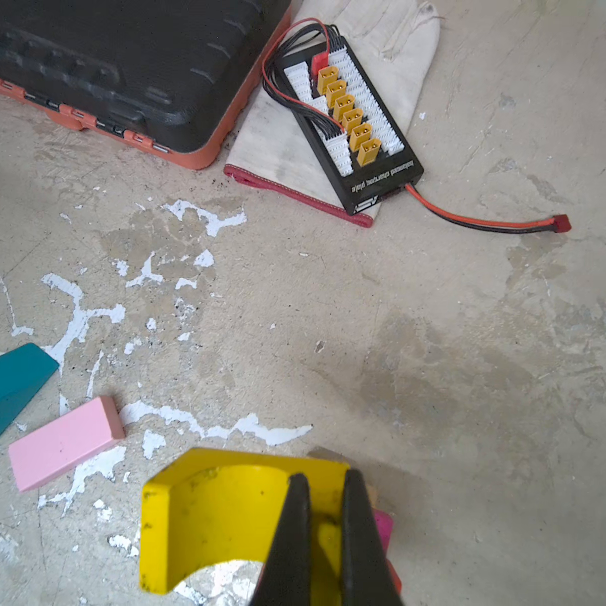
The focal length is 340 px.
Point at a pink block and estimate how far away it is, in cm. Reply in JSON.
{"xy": [84, 432], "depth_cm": 21.7}
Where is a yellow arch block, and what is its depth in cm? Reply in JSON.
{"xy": [215, 495], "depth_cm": 9.1}
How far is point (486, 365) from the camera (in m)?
0.252
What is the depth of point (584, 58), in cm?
34.7
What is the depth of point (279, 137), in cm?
29.0
